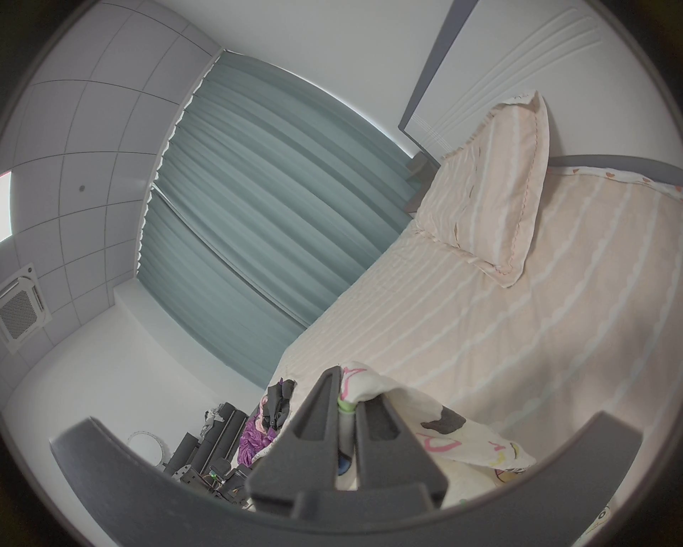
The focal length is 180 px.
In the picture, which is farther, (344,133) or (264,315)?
(264,315)

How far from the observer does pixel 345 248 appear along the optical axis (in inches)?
59.50

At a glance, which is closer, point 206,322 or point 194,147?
point 194,147

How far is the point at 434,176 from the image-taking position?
1.073 m

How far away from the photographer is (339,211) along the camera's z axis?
4.656 feet

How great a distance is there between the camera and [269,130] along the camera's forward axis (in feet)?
3.960

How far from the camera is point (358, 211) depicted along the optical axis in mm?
1410

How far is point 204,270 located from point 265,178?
3.939ft

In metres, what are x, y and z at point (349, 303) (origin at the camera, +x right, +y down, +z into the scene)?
(0.052, 0.178, 1.057)

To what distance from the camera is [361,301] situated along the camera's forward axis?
0.932m

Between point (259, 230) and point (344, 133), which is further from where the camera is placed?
point (259, 230)

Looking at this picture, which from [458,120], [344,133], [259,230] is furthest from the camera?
[259,230]

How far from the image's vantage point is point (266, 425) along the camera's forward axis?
636 millimetres

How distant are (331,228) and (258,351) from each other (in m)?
1.760

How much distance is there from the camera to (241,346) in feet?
6.805

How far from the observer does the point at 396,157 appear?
1.245 metres

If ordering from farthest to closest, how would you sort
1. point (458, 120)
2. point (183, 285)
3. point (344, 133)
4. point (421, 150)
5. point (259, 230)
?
1. point (183, 285)
2. point (259, 230)
3. point (344, 133)
4. point (421, 150)
5. point (458, 120)

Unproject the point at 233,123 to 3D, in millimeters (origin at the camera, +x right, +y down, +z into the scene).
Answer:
(-938, -1307, 1181)

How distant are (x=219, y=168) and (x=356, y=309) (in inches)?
66.38

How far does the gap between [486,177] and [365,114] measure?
1188mm

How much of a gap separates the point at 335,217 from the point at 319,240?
9.09 inches

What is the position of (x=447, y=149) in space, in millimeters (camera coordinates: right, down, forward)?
(489, -566, 671)

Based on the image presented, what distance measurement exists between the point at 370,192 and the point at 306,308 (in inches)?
47.00
